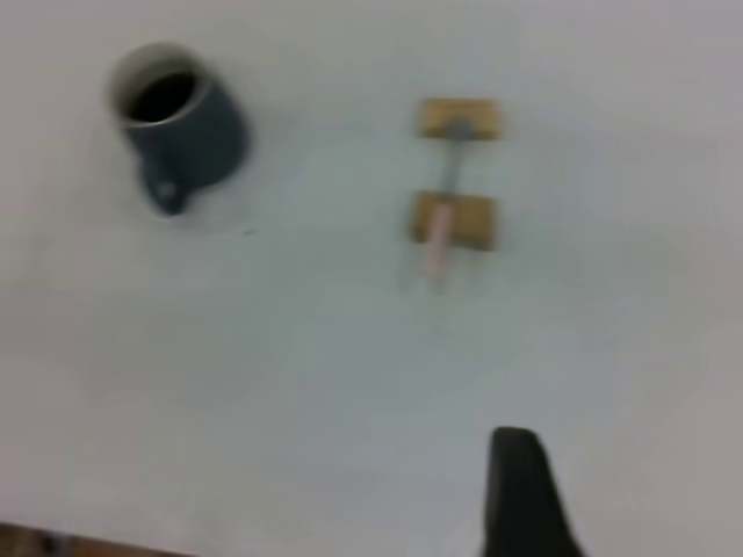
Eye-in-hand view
The z-distance from the camera to the cup is 50 cm.
Measured across, the cup comes to 8 cm.
The pink handle located at (439, 232) and the block located at (483, 115) sit about 12 cm from each other.
In camera coordinates, the block located at (483, 115) has a depth of 56 cm.
